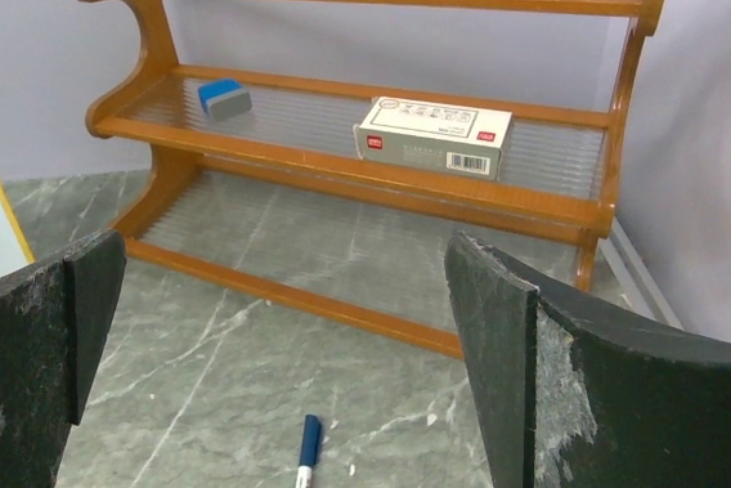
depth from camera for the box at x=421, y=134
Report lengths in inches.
Depth: 17.0 inches.
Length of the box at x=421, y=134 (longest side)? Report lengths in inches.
around 4.5 inches
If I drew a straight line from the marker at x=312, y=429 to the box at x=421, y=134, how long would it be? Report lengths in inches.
Around 9.7 inches.
